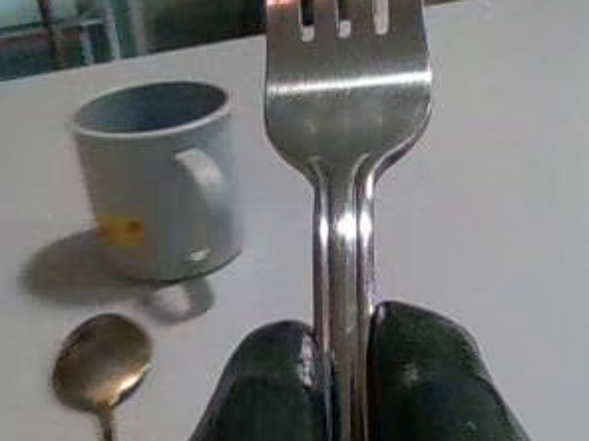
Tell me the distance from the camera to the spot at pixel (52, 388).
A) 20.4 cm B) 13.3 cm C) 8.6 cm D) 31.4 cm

D) 31.4 cm

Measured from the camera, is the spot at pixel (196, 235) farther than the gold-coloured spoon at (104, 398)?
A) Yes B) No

A) Yes

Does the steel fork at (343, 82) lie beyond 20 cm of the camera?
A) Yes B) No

B) No

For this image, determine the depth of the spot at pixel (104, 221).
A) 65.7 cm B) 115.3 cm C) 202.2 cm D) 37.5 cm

D) 37.5 cm

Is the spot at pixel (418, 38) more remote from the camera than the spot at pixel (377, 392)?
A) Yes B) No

A) Yes

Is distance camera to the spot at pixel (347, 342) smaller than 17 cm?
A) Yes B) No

A) Yes

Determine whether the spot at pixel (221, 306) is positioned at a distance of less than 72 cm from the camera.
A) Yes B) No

A) Yes

